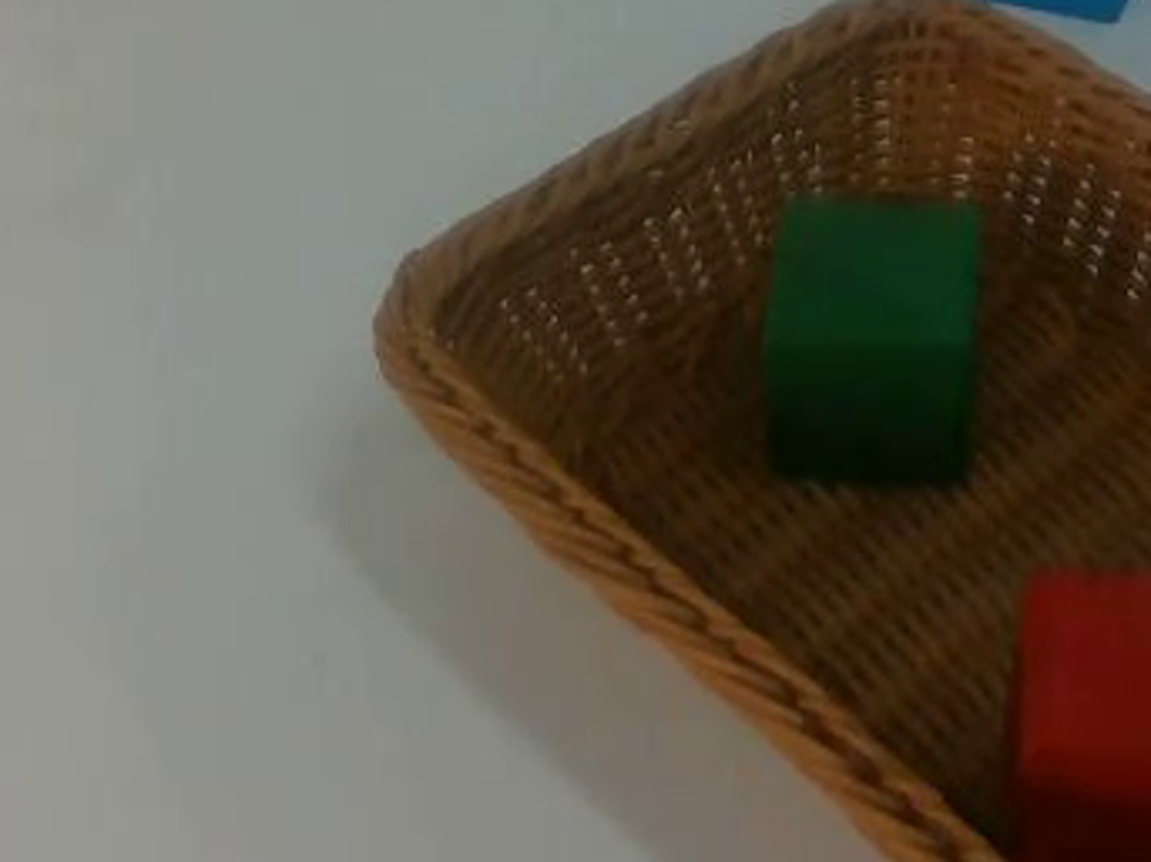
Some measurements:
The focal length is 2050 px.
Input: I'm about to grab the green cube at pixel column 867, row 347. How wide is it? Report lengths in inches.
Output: 1.9
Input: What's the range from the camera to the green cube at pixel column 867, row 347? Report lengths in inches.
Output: 18.6
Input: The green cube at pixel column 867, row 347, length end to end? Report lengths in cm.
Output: 6.8
